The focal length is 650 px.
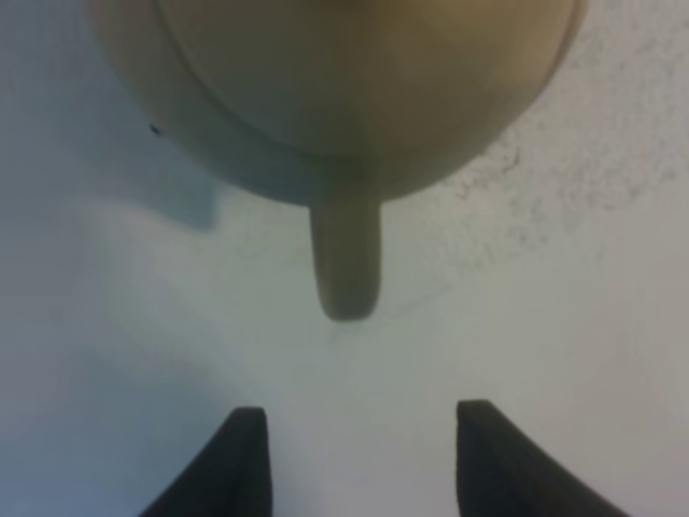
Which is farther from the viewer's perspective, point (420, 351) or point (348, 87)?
point (420, 351)

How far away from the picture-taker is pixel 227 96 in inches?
3.92

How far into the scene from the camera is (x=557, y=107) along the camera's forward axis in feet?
0.556

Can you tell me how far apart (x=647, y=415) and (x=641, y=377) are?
0.051ft

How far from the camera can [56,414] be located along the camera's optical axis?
0.678 ft

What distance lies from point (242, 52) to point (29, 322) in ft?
0.440

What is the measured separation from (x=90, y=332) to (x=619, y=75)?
0.162 meters

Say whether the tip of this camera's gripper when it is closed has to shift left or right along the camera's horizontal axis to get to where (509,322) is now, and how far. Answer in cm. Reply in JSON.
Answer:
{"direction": "right", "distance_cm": 4.5}

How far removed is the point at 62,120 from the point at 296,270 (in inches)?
2.84

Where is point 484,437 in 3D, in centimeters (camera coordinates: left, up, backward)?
(-2.1, -2.7, -10.2)

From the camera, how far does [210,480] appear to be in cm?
9.2

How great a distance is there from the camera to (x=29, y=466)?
8.48 inches

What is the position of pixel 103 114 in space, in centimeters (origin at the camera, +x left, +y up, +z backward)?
(6.2, 3.8, -16.7)

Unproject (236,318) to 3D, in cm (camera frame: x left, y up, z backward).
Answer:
(3.4, -1.6, -19.4)

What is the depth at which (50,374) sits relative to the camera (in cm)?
20.0

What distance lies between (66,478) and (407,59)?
0.188 meters

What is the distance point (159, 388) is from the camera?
204 millimetres

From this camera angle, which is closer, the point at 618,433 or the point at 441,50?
the point at 441,50

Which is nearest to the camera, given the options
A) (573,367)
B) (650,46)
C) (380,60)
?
(380,60)

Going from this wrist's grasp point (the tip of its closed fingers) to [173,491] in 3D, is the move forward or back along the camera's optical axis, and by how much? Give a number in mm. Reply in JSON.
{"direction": "back", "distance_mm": 34}

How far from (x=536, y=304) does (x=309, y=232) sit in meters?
0.071

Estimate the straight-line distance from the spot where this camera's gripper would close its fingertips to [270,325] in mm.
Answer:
77

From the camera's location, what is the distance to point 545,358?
7.97 inches

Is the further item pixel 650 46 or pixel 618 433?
pixel 618 433

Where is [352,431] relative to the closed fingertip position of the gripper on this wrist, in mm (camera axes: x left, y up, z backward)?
(2, -25, -89)

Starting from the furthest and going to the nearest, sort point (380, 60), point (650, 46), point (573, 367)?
point (573, 367) > point (650, 46) > point (380, 60)

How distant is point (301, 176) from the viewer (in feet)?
0.359
